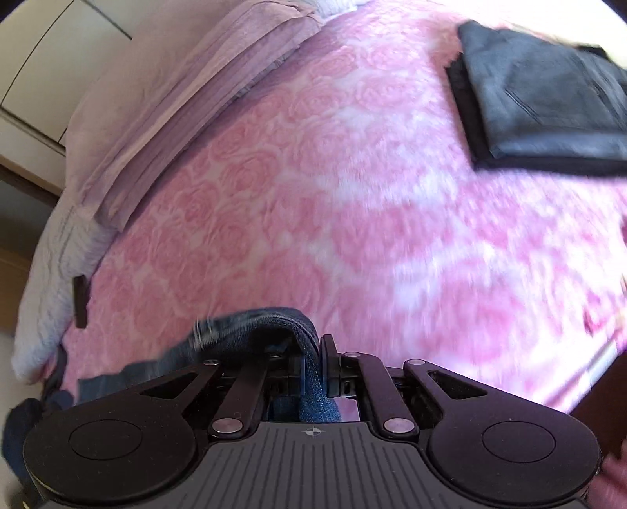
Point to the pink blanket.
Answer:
[333, 196]

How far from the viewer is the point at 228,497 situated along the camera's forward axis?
38 mm

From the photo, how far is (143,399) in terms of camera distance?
0.062 m

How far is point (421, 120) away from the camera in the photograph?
400mm

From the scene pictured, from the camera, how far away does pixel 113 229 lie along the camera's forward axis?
2.369 ft

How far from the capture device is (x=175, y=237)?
59.5cm

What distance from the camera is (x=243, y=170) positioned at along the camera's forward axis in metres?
0.549

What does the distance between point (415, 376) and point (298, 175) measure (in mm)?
453

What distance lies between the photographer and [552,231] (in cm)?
26.5

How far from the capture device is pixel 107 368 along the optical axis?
0.608 m

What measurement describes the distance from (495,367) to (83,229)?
1.005 m

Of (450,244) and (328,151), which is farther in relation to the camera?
(328,151)

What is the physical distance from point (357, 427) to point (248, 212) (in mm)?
490

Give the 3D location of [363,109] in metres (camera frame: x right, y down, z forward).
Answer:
(0.098, -0.284, 0.458)

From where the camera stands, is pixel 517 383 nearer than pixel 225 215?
Yes

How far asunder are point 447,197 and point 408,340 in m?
0.195

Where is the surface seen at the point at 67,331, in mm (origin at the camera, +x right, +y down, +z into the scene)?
(-856, 213, 784)

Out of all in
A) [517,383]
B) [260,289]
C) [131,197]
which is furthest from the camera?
[131,197]
